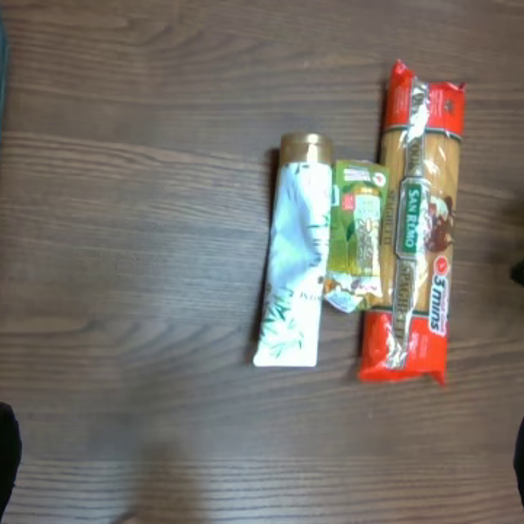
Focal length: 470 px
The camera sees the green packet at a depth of 42.8 cm.
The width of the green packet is 4.3 cm.
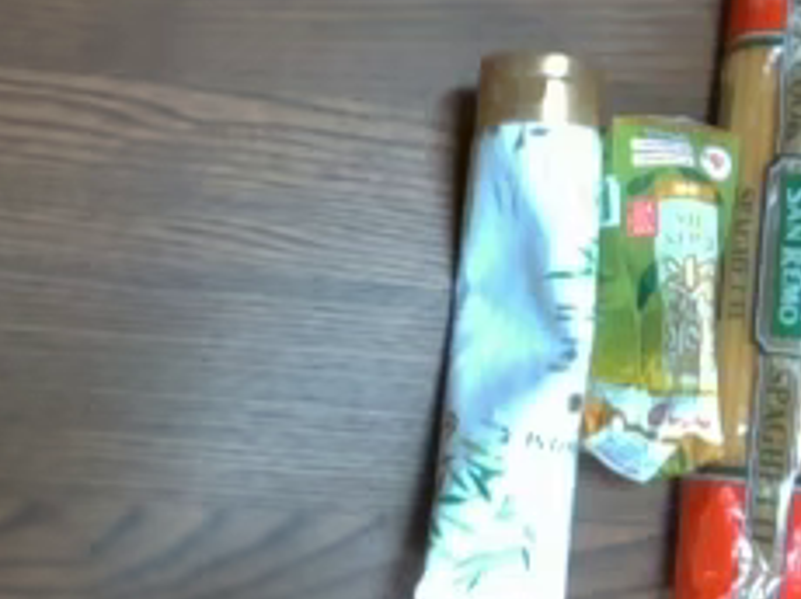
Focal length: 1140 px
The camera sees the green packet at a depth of 42.8 cm.
